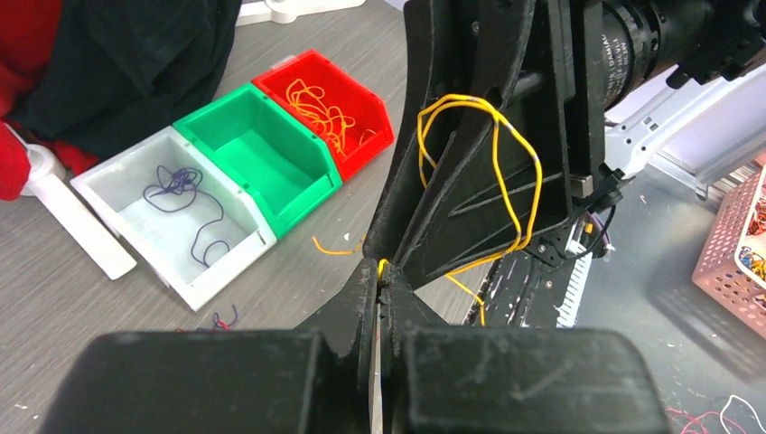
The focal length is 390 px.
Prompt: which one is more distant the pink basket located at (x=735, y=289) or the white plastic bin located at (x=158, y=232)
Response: The pink basket.

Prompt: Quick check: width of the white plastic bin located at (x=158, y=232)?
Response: 12.2 cm.

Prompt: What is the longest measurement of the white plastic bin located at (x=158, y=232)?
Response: 18.5 cm.

